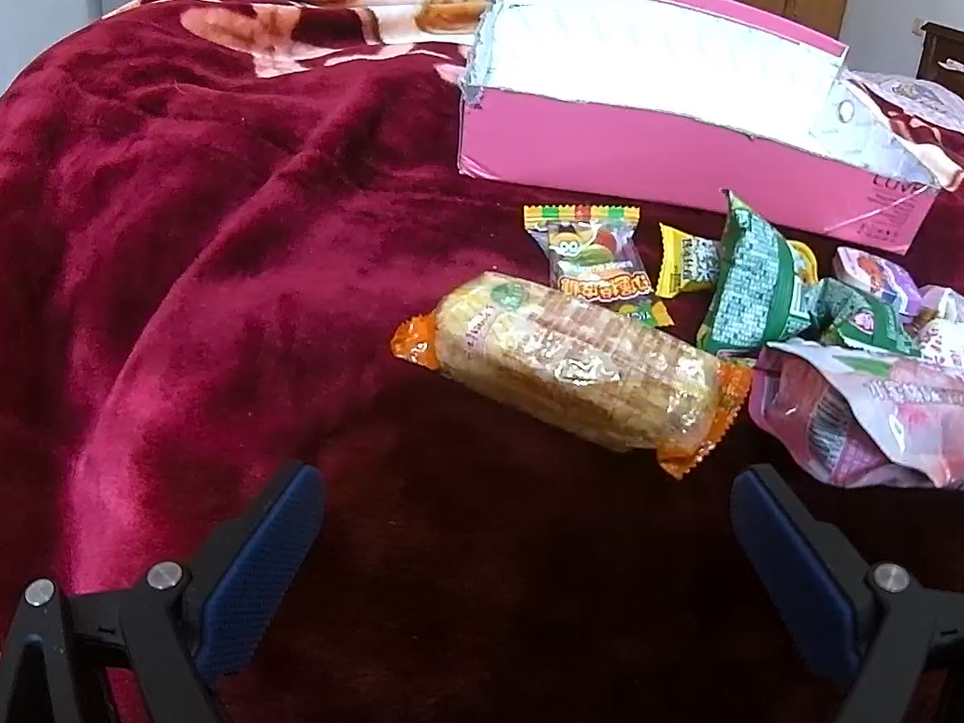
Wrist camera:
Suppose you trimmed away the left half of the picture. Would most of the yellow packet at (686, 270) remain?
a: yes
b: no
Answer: a
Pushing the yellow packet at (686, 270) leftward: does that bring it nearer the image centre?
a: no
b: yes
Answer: b
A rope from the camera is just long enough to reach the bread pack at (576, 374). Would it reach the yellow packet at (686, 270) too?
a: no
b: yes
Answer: a
